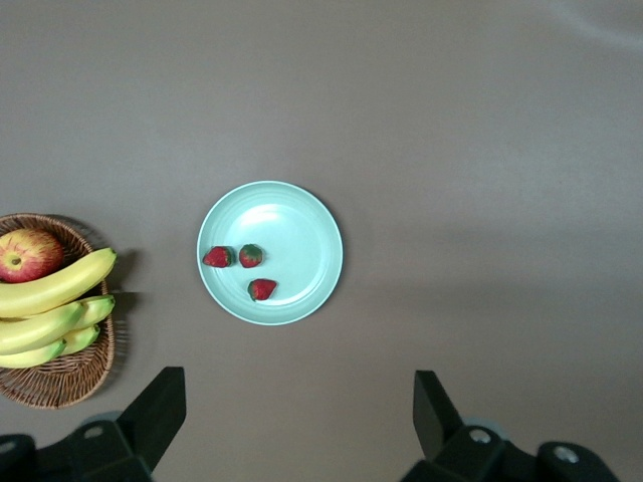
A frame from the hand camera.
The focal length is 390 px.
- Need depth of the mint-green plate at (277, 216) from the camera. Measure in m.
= 0.546
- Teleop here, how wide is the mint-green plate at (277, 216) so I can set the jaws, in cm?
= 19.8
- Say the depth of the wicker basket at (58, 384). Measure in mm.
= 568
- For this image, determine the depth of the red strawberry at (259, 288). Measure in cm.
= 53.2
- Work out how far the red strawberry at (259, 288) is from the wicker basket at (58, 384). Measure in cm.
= 33.8
